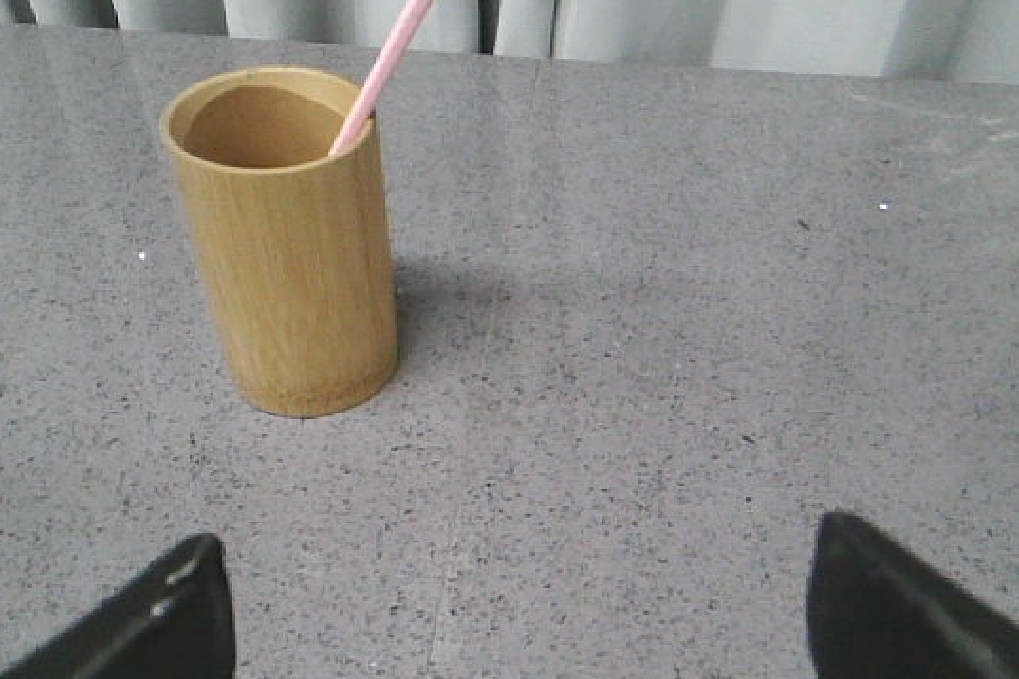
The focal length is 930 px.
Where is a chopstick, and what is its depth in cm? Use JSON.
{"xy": [410, 19], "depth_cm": 33.2}
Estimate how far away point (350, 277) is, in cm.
37.2
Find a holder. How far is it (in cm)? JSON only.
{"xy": [287, 247], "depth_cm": 35.0}
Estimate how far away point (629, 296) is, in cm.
48.7
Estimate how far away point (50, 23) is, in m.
0.704
